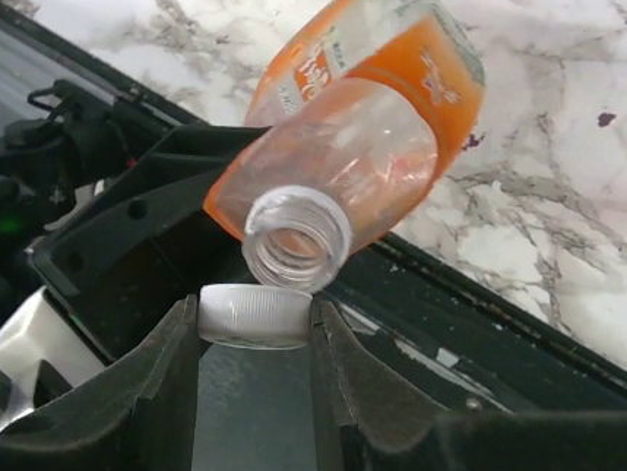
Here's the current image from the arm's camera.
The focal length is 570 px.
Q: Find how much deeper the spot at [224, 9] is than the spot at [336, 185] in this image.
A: about 279 millimetres
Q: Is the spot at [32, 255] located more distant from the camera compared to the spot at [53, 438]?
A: yes
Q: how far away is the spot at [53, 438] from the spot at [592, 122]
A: about 352 millimetres
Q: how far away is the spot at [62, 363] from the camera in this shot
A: about 240 millimetres
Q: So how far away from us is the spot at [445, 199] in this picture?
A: about 414 millimetres
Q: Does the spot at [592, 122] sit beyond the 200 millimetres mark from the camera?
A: yes
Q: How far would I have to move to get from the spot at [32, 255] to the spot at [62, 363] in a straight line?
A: about 50 millimetres
